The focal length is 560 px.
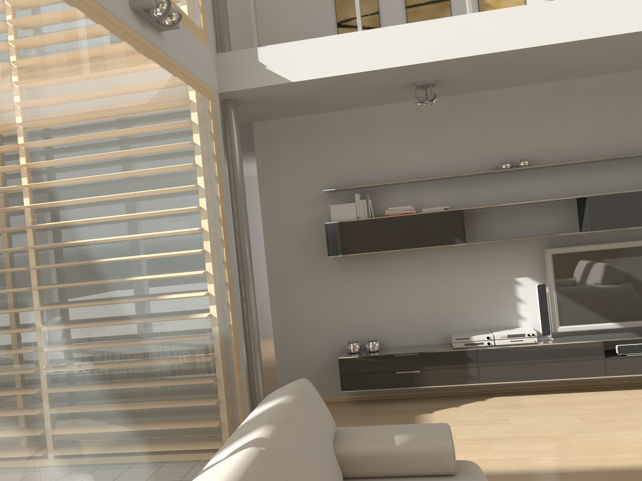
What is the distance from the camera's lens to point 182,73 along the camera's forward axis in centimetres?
355

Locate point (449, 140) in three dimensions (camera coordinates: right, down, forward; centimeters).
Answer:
(116, -91, 505)

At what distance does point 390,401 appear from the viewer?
16.5 feet

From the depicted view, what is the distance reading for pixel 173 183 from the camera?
3.26 meters

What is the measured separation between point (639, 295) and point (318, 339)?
9.26 feet

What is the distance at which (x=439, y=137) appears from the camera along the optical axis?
16.6ft

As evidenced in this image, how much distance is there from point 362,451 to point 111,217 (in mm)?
1537

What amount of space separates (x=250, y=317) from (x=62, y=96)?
2518mm

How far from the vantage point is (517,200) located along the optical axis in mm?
4960

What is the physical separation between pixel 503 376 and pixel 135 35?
3801 millimetres

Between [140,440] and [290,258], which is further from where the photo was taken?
[290,258]

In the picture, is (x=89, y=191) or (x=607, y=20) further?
(x=607, y=20)

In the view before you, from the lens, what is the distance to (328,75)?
13.5 feet

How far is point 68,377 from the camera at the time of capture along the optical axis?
211 centimetres

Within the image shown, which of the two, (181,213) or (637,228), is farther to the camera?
(637,228)

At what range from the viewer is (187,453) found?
3074 millimetres

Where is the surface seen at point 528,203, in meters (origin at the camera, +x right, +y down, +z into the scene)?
(1.82, -0.32, 4.89)

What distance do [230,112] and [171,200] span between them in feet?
4.82

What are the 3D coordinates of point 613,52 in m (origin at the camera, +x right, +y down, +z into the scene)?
(2.21, -1.42, 4.20)

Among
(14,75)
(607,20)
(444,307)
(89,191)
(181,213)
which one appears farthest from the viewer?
(444,307)

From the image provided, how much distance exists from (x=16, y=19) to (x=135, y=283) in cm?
123

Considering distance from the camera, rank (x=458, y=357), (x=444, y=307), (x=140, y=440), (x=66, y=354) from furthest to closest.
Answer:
(x=444, y=307) → (x=458, y=357) → (x=140, y=440) → (x=66, y=354)

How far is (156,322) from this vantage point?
287 centimetres
